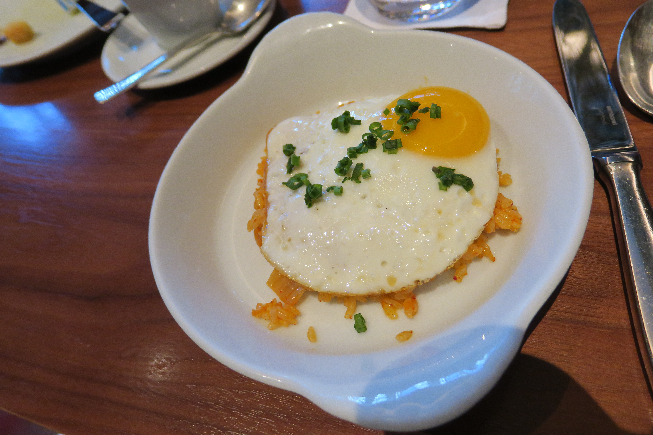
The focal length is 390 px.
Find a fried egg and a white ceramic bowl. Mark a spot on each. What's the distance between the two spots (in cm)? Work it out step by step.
Fried egg: pixel (383, 203), depth ~ 15.1 cm
White ceramic bowl: pixel (450, 309), depth ~ 14.7 cm
Difference in the image plane ~ 4.8 cm
Depth difference = 15.1 - 14.7 = 0.4 cm
Distance = sqrt(difference in the image plane**2 + depth difference**2) = sqrt(4.8**2 + 0.4**2) = 4.8 cm
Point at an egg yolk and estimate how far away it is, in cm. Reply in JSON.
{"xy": [445, 129], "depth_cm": 15.4}
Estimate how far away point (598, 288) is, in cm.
13.9
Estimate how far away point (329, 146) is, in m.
0.171
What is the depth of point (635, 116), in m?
0.172
